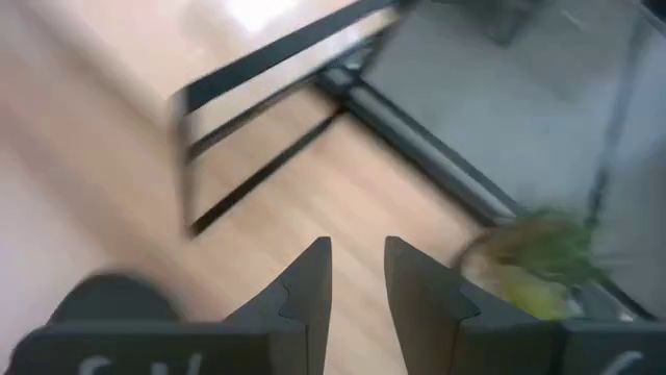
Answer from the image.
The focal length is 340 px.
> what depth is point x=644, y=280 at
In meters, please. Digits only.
1.620
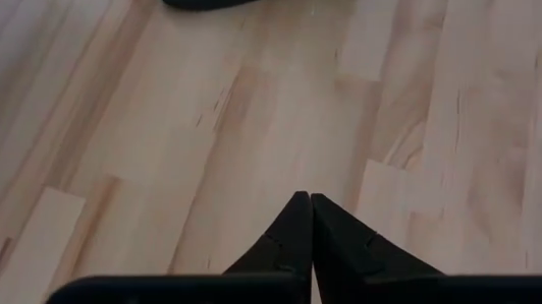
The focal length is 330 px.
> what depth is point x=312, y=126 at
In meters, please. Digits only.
0.311
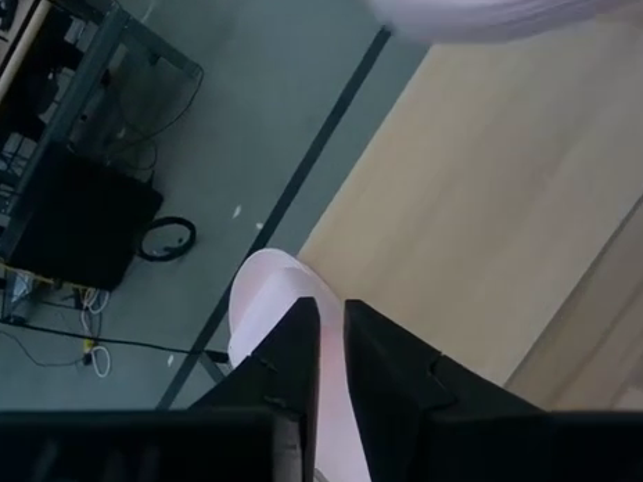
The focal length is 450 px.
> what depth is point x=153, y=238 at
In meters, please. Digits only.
2.187
